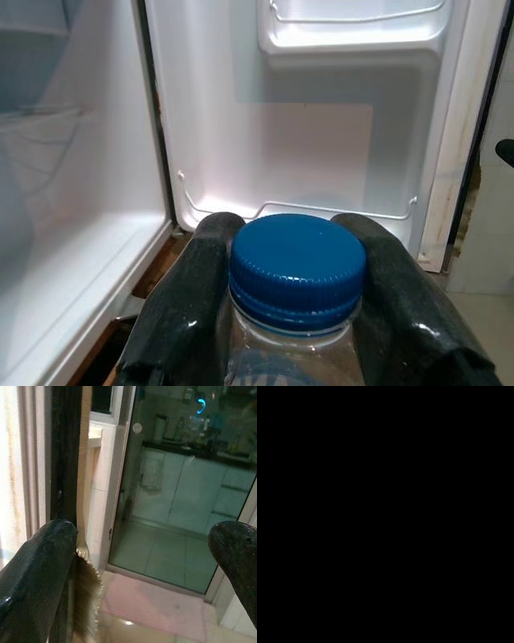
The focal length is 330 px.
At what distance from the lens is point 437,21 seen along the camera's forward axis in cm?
33.6

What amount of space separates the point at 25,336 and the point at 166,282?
378mm

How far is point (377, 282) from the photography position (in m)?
0.065

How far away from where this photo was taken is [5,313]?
0.367 m

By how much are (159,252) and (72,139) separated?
20.8 cm

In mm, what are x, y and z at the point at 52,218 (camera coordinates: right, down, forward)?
(-316, 40, 495)

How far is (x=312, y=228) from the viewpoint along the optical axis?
0.253 ft

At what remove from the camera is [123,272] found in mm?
424

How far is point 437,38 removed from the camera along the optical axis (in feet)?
1.105

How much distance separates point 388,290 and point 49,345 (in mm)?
379

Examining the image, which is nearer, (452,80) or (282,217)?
(282,217)

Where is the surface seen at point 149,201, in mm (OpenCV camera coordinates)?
(-172, 15, 508)

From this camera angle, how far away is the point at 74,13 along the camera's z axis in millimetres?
413

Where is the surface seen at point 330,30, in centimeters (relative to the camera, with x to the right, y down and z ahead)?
(8.4, -19.3, 39.0)

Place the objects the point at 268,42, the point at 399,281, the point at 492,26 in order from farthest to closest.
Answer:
the point at 268,42 > the point at 492,26 > the point at 399,281

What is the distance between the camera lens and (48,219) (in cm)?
49.0

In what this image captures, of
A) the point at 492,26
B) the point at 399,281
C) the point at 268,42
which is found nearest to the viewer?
the point at 399,281

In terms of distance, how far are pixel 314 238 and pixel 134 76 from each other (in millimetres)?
442

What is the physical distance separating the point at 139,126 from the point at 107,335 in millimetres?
272

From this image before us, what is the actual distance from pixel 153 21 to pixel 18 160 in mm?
261

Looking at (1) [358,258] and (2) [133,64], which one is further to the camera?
(2) [133,64]

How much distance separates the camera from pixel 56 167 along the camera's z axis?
1.598 feet

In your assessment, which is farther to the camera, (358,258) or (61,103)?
(61,103)
